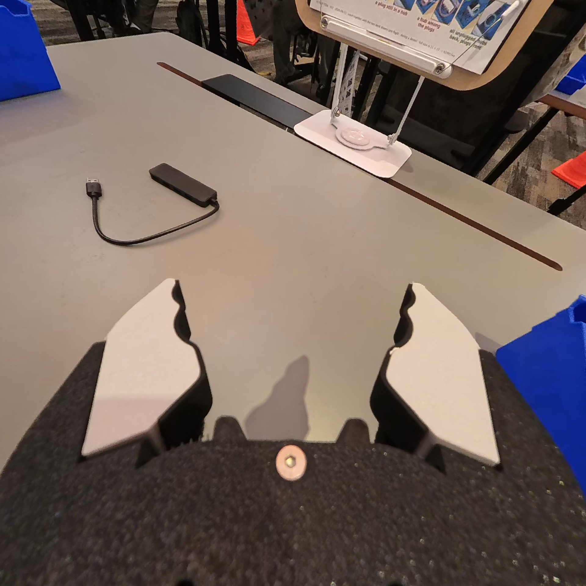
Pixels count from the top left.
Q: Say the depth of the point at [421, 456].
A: The point at [421, 456] is at a depth of 2.4 in.
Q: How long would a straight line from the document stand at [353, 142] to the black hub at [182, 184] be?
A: As the crow flies, the document stand at [353, 142] to the black hub at [182, 184] is 13.8 in.
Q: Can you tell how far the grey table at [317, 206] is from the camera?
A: Relative to the camera, the grey table at [317, 206] sits at a depth of 15.2 in.
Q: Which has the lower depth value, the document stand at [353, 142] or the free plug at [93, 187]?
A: Between the free plug at [93, 187] and the document stand at [353, 142], the nearer to the camera turns out to be the free plug.
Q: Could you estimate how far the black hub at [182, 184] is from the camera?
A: Relative to the camera, the black hub at [182, 184] sits at a depth of 13.6 in.
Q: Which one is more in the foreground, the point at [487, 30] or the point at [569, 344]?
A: Looking at the point at [487, 30] and the point at [569, 344], the camera sits closer to the point at [569, 344].
